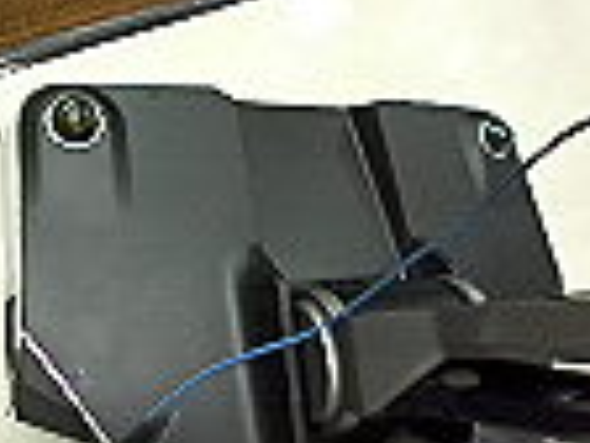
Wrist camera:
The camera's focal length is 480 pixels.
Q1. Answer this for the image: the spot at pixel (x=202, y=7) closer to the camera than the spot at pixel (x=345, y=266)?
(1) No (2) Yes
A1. 1

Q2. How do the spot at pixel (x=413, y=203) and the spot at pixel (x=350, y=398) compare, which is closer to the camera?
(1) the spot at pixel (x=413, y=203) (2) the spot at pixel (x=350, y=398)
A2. 2

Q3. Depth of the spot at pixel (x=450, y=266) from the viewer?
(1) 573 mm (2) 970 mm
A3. 1

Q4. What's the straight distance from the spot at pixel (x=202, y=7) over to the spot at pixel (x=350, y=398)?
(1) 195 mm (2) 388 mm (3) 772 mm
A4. 3

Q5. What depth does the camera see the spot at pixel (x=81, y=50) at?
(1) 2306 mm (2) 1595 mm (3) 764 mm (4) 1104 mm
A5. 3

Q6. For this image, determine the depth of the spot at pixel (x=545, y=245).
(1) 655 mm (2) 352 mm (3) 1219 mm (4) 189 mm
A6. 1

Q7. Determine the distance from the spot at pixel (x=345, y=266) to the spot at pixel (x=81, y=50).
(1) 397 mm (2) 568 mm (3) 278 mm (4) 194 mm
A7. 2

